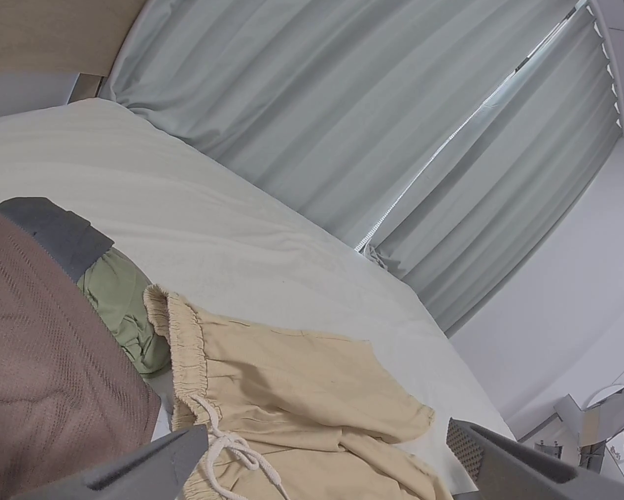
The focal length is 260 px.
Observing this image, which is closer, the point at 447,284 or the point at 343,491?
the point at 343,491

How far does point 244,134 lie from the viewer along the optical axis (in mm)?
1050

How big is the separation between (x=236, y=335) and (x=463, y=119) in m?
1.49

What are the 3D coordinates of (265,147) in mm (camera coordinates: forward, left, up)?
(1087, 198, 446)

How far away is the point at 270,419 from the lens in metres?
0.22

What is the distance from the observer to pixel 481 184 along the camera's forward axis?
4.387 ft

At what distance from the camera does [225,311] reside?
35.0cm

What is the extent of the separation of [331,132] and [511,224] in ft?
4.68

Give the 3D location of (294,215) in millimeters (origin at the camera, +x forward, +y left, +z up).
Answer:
(1123, 78, 149)

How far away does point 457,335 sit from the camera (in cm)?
197.6

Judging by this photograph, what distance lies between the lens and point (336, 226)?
1360mm

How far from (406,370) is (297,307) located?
13.43 inches

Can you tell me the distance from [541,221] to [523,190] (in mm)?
425

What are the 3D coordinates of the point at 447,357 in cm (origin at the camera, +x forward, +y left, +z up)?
(94.6, -58.9, -44.3)

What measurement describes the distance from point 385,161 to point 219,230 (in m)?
0.96

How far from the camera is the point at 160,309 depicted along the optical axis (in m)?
0.23

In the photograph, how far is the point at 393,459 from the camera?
260 mm

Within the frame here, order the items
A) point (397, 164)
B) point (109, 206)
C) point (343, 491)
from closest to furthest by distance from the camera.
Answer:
1. point (343, 491)
2. point (109, 206)
3. point (397, 164)

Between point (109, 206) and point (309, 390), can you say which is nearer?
point (309, 390)

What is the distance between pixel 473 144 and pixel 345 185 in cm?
75.5

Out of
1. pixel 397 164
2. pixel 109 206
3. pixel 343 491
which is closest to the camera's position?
pixel 343 491

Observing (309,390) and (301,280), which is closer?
(309,390)

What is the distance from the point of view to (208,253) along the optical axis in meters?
0.44
